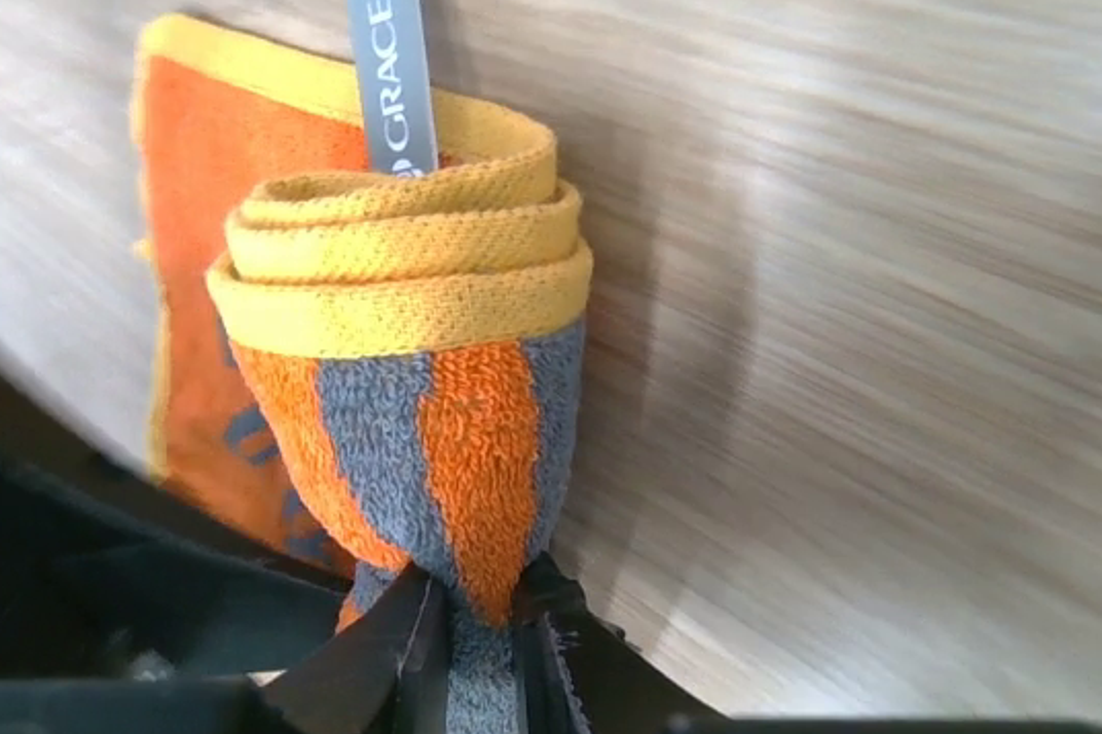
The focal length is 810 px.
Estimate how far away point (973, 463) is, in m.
0.102
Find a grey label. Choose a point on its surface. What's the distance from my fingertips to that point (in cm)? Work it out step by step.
Where the fingertips would meet: pixel (483, 569), depth ~ 14.9 cm
Grey label: pixel (387, 40), depth ~ 12.3 cm
Forward = object depth - fingertip depth = 12.3 - 14.9 = -2.6 cm
Right of the fingertips ~ -1.4 cm
Down from the fingertips ~ -8.4 cm
Distance = sqrt(forward**2 + right**2 + down**2) = sqrt((-2.6)**2 + (-1.4)**2 + (-8.4)**2) = 8.9 cm
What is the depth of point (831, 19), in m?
0.093
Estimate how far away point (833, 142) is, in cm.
9.8
